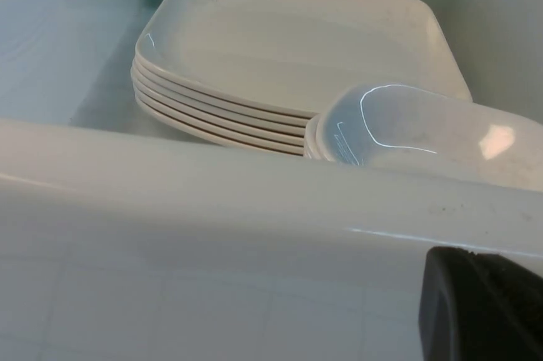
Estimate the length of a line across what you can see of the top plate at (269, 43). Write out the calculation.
Actual size ≈ 23.2 cm
Opposite edges: (148, 24), (460, 72)
Apparent size = √((460 - 148)² + (72 - 24)²) = 316 px
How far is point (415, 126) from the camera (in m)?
0.310
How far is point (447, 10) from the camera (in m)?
0.591
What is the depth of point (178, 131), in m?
0.402
